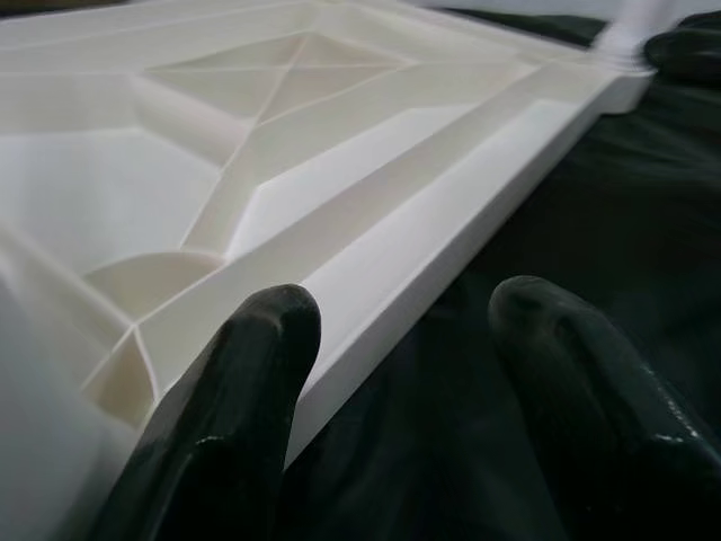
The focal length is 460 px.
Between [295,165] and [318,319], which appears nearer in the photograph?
[318,319]

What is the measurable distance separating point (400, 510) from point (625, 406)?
0.082 metres

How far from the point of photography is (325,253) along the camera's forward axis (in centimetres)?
17.0

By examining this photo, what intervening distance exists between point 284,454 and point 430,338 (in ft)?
0.313

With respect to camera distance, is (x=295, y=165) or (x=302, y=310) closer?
(x=302, y=310)

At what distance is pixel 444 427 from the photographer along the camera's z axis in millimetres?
139

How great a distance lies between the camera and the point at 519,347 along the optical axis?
8.3cm

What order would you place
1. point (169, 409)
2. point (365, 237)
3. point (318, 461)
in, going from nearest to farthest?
point (169, 409)
point (318, 461)
point (365, 237)

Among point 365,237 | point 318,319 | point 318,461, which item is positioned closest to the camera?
point 318,319

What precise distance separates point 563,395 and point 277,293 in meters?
0.054

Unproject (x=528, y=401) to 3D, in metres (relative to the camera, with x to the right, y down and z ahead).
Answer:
(0.029, 0.023, 0.078)

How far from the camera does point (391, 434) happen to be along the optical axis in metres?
0.136

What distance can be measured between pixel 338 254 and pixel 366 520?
90 millimetres

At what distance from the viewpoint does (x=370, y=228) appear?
0.184 meters

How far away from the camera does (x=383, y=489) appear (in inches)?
4.90

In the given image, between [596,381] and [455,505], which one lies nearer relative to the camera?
[596,381]

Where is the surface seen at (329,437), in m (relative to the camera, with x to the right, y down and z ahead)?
(-0.010, 0.049, 0.135)

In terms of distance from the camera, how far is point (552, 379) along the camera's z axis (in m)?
0.070

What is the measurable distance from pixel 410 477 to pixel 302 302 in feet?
0.233

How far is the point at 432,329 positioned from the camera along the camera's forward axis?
0.163 meters

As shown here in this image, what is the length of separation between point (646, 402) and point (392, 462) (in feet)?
0.285

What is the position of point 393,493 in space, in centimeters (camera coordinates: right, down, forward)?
(0.8, 6.1, 12.4)

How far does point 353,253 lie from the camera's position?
6.79 inches
